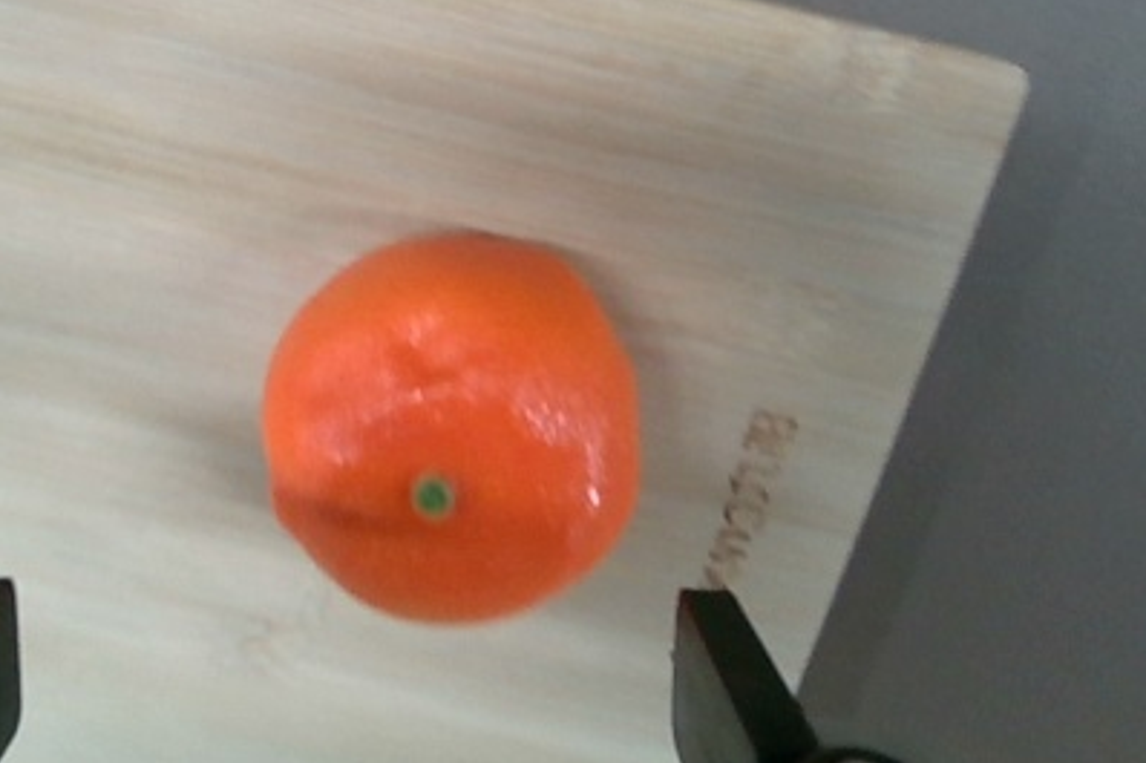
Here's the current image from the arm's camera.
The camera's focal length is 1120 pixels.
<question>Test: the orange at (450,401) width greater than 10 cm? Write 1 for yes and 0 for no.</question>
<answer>0</answer>
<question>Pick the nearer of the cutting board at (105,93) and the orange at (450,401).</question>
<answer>The orange is closer.</answer>
